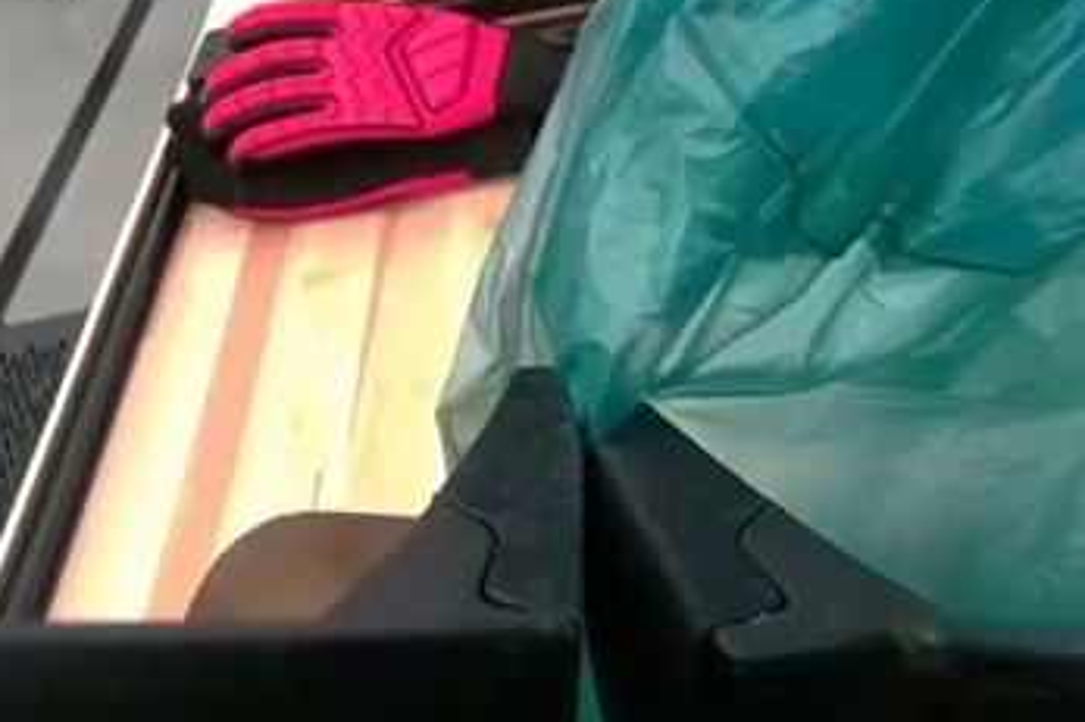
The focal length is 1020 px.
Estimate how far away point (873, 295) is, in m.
0.150
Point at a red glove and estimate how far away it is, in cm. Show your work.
Position in the image: (348, 70)
Opposite edges: (203, 92), (550, 44)
Size in pixels = sqrt((550 - 203)^2 + (92 - 44)^2) = 350 px
True size: about 22.2 cm
Depth = focal length * true size / size in pixels = 1020 * 22.2 / 350 = 64.7 cm
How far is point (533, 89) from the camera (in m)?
0.601
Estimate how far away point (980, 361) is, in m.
0.148
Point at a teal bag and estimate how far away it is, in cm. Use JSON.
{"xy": [1002, 198], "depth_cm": 15.2}
